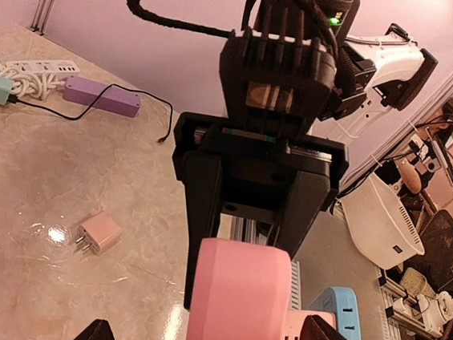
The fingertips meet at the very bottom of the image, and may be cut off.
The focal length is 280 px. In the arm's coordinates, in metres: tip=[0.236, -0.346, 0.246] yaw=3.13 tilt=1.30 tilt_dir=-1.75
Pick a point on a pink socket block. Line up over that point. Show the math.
Pink socket block: at (242, 289)
Spot straight below the gripper: (206, 332)
Gap right in the image ≈ -0.001 m
Gap up in the image ≈ 0.007 m
Image right, in the arm's axes = (cos(yaw), sin(yaw)) = (cos(3.13), sin(3.13)) = (-1.000, 0.012)
Image up, in the arm's axes = (-sin(yaw), cos(yaw)) = (-0.012, -1.000)
Move = gap right * image right + gap up * image up = -0.001 * (-1.000, 0.012) + 0.007 * (-0.012, -1.000) = (0.001, -0.007) m
Target = tip + move = (0.236, -0.346) + (0.001, -0.007) = (0.237, -0.353) m
Length of the move = sqrt(0.001^2 + (-0.007)^2) = 0.007 m
Lined up already (within 0.02 m)? 0.007 < 0.02, so yes
